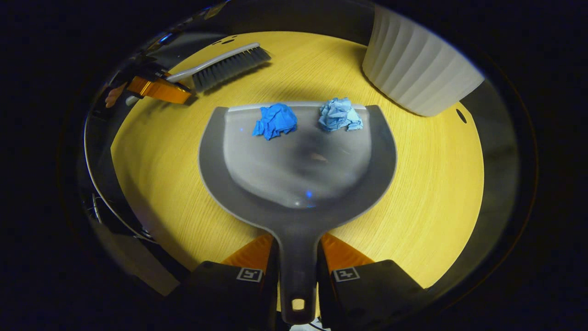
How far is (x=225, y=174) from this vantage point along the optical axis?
157 millimetres

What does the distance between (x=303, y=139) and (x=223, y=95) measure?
0.545 ft

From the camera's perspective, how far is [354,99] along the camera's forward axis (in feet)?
0.603

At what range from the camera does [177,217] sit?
0.497ft

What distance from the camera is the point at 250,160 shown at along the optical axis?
0.545ft

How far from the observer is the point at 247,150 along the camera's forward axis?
0.169m

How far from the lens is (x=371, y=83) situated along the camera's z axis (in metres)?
0.192

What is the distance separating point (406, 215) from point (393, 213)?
0.083 feet

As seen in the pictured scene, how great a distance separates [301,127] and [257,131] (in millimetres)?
54

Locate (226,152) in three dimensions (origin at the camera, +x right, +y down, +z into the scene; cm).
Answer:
(-8.7, -2.3, 16.9)

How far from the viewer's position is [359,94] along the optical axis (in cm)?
18.6

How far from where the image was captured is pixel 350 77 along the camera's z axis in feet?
0.642

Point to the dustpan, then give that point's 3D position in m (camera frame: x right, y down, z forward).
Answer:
[298,183], at (0.004, 0.018, 0.158)

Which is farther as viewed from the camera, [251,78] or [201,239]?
[251,78]

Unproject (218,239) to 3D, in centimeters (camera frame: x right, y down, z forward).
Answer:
(-9.5, 9.9, 14.6)

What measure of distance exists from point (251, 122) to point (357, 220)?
0.187 m

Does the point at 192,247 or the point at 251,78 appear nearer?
the point at 192,247
